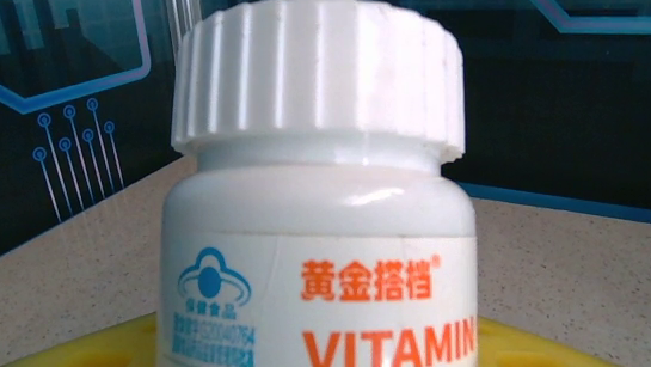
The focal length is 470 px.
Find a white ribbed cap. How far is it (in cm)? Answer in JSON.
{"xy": [309, 65], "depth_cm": 4.9}
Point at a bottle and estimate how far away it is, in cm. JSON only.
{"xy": [318, 319], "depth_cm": 4.4}
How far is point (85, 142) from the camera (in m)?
0.636
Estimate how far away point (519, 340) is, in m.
0.067
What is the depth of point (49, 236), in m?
0.557
